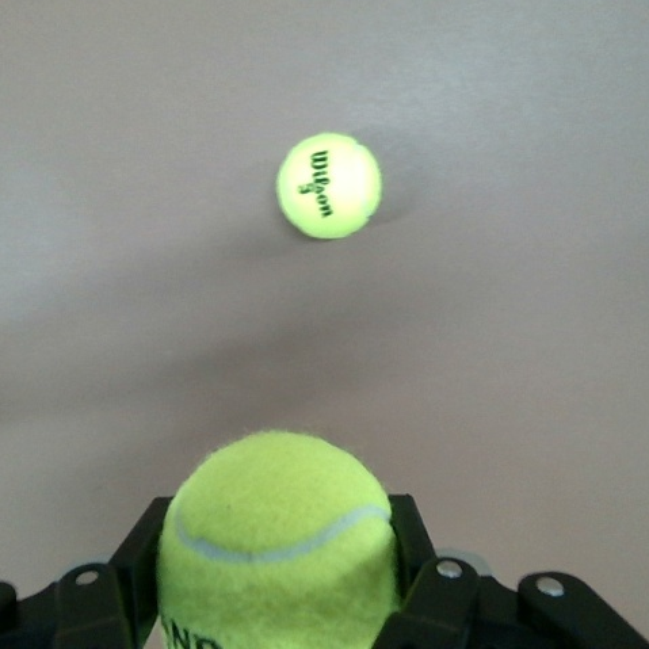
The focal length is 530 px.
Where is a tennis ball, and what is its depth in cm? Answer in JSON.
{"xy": [277, 548], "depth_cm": 11.4}
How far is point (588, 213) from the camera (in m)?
0.370
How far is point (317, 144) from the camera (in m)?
0.326
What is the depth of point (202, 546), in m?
0.117
